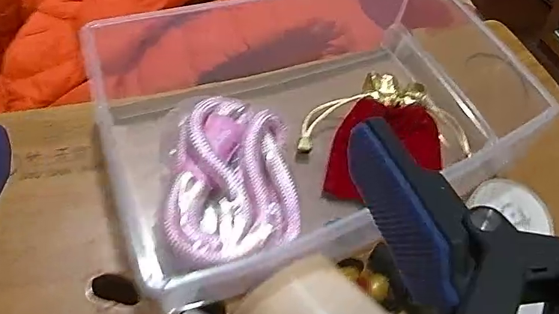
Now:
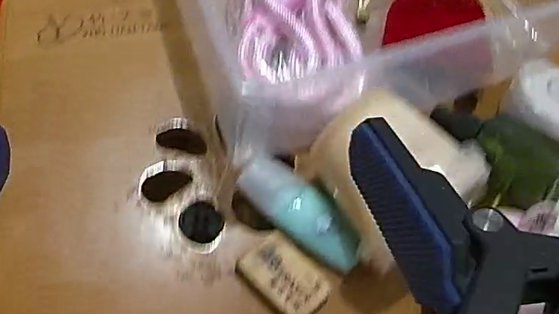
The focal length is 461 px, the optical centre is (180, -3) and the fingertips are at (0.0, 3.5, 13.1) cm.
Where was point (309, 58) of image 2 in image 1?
[240, 213]
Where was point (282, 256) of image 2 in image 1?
out of view
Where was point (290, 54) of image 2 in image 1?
[222, 205]
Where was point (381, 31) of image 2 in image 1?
[324, 162]
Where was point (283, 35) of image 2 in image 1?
[215, 186]
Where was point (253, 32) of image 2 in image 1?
[182, 187]
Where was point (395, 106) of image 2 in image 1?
[326, 275]
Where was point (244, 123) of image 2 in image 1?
[163, 298]
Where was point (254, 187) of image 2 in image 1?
out of view
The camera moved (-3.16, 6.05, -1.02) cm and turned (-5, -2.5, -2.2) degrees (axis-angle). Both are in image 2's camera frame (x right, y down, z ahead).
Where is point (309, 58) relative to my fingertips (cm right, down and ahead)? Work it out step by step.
In image 1: (240, 213)
Lens distortion: too large to triangulate
Depth by eye: about 23.6 cm
Right of the camera: about 6.8 cm
Down from the camera: about 3.2 cm
From the fingertips = (right, down, depth) - fingertips = (6.8, 3.2, 23.6) - (0.0, 3.5, 13.1) = (6.8, -0.3, 10.5) cm
Would closing now pinch that exact spot? no
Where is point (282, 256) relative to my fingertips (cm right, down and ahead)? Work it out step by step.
In image 1: out of view, so can't triangulate
Depth by eye: about 17.3 cm
Right of the camera: about 4.4 cm
Down from the camera: about 11.2 cm
From the fingertips = (right, down, depth) - fingertips = (4.4, 11.2, 17.3) - (0.0, 3.5, 13.1) = (4.4, 7.7, 4.2) cm
Would closing now pinch that exact spot? no
